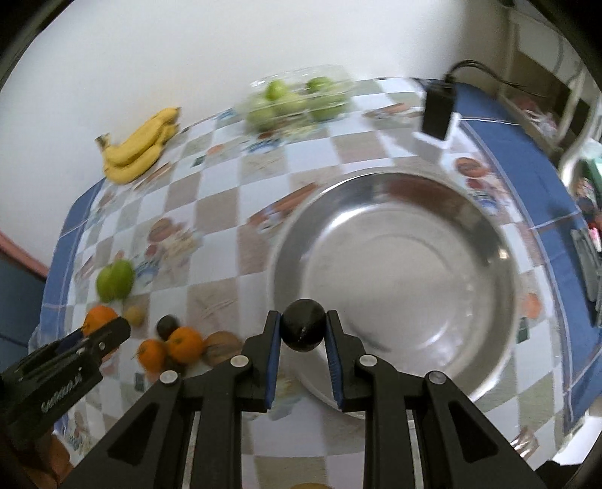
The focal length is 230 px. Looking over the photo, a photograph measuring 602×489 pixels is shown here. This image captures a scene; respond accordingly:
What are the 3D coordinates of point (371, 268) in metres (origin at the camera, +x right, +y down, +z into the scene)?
(0.067, 0.009, 0.209)

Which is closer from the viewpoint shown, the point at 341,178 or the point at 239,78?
the point at 341,178

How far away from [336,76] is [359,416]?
1.563ft

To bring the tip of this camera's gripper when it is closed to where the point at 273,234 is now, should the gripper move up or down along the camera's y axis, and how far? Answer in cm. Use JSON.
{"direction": "up", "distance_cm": 6.3}

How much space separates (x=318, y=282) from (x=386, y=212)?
0.335ft

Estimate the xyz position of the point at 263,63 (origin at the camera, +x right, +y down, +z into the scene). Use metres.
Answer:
(-0.071, -0.380, 0.324)

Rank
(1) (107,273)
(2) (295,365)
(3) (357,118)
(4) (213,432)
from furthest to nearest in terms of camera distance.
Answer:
1. (3) (357,118)
2. (1) (107,273)
3. (2) (295,365)
4. (4) (213,432)

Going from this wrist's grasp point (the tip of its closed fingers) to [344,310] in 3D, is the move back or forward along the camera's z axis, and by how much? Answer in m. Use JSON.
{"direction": "forward", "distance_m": 0.070}

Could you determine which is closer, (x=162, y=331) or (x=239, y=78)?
(x=162, y=331)

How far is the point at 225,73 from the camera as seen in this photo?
1.088ft

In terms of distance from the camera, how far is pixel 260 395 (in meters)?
0.066

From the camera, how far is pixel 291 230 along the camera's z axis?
208 mm

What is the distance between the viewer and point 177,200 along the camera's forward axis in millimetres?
307

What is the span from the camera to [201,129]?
392 mm

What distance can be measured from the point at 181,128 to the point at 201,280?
1.316 feet

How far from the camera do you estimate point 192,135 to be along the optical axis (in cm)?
38.9

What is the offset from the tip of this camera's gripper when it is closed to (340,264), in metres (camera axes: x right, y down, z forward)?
(0.037, -0.031, 0.087)

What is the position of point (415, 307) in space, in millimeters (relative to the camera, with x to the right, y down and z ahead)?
(104, 44, 186)

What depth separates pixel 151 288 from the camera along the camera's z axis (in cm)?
25.5

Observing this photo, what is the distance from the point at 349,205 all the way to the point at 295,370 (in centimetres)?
16.3

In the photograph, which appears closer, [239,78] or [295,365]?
[295,365]

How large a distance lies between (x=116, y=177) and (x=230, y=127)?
283mm

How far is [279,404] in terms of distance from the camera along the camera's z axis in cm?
17.5

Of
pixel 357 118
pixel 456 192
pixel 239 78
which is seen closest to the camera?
pixel 456 192

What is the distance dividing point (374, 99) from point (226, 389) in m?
0.442

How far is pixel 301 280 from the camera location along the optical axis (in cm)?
21.3

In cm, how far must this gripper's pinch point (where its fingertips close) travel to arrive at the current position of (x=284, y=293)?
6.9
